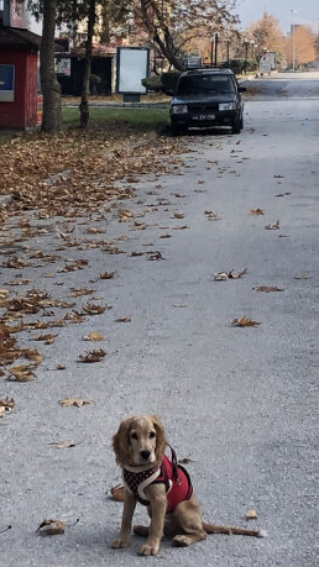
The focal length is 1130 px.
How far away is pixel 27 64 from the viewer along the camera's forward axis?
34.0 meters

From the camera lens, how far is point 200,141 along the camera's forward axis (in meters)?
30.5

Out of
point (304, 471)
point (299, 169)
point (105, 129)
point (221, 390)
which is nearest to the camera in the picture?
point (304, 471)

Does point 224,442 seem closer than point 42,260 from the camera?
Yes

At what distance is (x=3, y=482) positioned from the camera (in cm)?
508

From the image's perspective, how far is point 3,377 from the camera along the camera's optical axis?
6991 mm

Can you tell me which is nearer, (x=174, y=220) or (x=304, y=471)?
(x=304, y=471)

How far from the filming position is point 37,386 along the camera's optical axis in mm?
6736

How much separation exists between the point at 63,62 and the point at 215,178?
44886mm

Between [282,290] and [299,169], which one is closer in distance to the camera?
[282,290]

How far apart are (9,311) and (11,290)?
98 cm

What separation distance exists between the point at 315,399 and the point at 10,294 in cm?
407

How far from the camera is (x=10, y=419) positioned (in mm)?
6075

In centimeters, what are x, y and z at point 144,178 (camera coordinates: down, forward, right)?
(-192, 2060, -28)

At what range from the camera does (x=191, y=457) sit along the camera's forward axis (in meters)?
5.35

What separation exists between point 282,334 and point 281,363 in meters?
0.84

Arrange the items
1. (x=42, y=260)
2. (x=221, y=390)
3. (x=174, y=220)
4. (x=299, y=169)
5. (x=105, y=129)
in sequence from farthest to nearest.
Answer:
(x=105, y=129)
(x=299, y=169)
(x=174, y=220)
(x=42, y=260)
(x=221, y=390)

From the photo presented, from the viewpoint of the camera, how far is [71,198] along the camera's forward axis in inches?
671

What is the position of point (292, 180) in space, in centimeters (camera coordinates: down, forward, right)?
(-178, 1959, 231)

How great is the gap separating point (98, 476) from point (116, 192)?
13170 mm

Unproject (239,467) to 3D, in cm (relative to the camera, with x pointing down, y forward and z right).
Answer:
(85, 520, 37)

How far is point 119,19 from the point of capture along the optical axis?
3904 centimetres

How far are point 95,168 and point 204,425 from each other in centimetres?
1628
